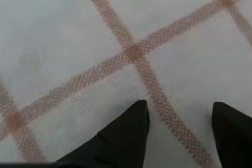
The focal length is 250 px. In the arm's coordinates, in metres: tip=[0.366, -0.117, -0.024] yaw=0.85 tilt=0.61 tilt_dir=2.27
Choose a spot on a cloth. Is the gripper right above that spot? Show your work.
Cloth: at (141, 8)
Where the gripper would land: (180, 117)
Offset right in the image ≈ -0.020 m
Offset up in the image ≈ 0.053 m
Image right, in the arm's axes = (cos(yaw), sin(yaw)) = (cos(0.85), sin(0.85)) = (0.660, 0.751)
Image up, in the arm's axes = (-sin(yaw), cos(yaw)) = (-0.751, 0.660)
Move = offset right · image right + offset up · image up = -0.020 · (0.660, 0.751) + 0.053 · (-0.751, 0.660) = (-0.053, 0.020) m
Goal = tip + move = (0.366, -0.117) + (-0.053, 0.020) = (0.313, -0.097) m
Length of the move = √((-0.053)² + 0.020²) = 0.057 m
Lined up (within 0.02 m)? 0.057 ≥ 0.02, so no
